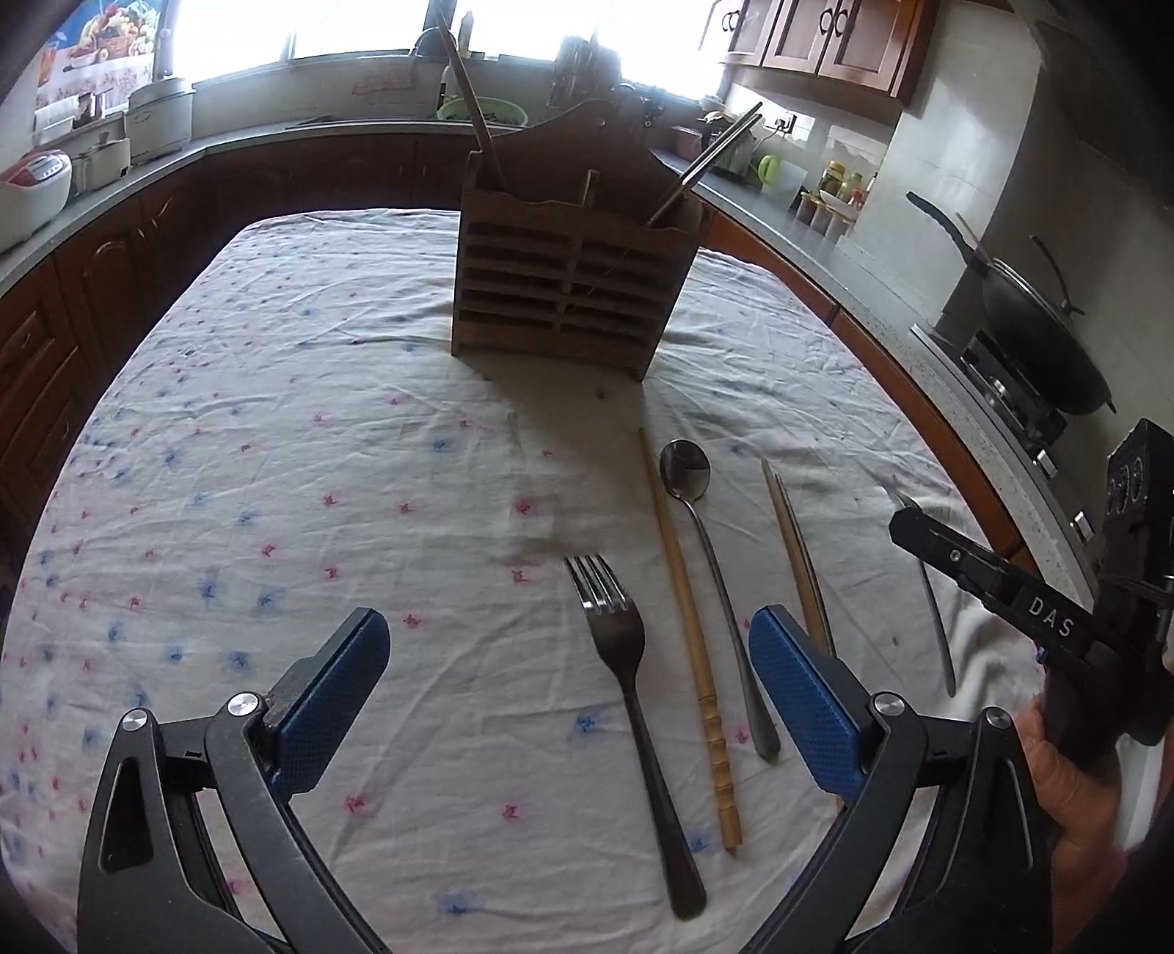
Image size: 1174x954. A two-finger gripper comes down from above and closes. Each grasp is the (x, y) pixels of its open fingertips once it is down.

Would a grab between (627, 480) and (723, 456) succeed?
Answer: Yes

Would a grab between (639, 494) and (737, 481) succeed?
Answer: No

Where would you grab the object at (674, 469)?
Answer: [[643, 448], [721, 496]]

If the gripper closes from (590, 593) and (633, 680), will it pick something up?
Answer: No

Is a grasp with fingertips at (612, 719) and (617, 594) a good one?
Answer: No

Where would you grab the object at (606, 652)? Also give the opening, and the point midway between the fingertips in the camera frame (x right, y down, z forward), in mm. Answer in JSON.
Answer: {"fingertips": [[561, 638], [657, 633]], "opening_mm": 43, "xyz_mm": [20, 66, 185]}

